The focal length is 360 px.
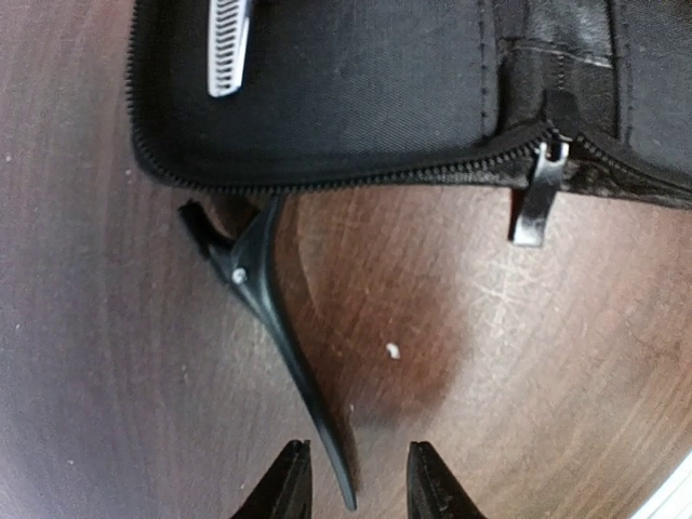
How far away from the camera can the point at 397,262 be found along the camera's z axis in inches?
3.61

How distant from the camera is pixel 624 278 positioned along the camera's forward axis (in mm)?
86

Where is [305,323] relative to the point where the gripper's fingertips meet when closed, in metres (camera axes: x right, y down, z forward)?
(-0.015, -0.038, 0.006)

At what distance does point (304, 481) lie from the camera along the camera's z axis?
0.086 meters

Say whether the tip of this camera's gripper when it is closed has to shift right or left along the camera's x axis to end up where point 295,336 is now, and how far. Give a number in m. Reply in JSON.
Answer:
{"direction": "left", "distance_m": 0.018}

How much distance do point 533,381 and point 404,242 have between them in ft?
0.192

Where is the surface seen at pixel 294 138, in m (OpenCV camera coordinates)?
(-0.014, -0.030, 0.079)

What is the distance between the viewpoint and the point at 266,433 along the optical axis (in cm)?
11.3

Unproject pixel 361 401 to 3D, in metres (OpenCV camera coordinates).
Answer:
(0.002, 0.039, 0.105)

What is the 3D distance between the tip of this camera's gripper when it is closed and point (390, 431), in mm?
18

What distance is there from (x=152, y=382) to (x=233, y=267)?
6.3 cm

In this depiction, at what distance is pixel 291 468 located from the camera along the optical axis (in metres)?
0.077

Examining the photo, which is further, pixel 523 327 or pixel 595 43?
pixel 523 327

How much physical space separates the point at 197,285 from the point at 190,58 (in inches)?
2.46

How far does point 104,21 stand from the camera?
3.05 inches

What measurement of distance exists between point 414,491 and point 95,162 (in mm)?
136

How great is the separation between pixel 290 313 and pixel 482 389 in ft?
0.200

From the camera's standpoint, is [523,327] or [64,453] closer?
[523,327]

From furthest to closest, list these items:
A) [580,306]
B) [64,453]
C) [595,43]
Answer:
[64,453]
[580,306]
[595,43]

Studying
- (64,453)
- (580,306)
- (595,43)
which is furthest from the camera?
(64,453)

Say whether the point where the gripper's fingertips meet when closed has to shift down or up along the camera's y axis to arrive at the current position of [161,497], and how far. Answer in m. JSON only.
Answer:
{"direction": "down", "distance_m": 0.057}

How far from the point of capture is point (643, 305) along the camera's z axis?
88mm

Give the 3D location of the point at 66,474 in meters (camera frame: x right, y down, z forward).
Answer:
(-0.175, 0.123, 0.149)

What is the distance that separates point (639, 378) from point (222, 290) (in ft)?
0.456

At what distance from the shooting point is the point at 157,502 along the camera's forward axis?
0.456ft

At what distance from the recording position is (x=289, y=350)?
0.322 ft

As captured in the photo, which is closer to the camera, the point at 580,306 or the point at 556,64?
the point at 556,64
